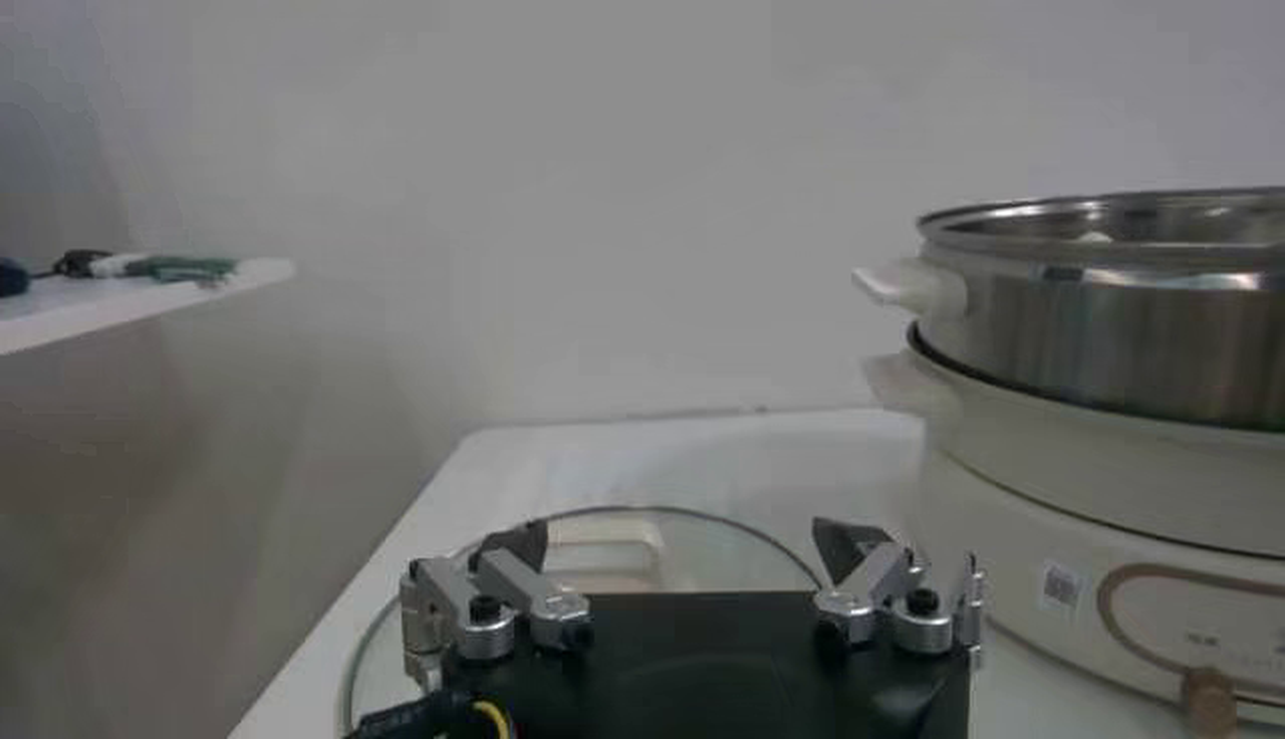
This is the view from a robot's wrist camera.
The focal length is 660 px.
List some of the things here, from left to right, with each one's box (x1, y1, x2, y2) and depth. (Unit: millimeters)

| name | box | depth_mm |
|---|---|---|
| white wall shelf | [0, 259, 295, 355] | 381 |
| stainless steel steamer pot | [853, 187, 1285, 432] | 259 |
| white electric cooker | [865, 349, 1285, 723] | 291 |

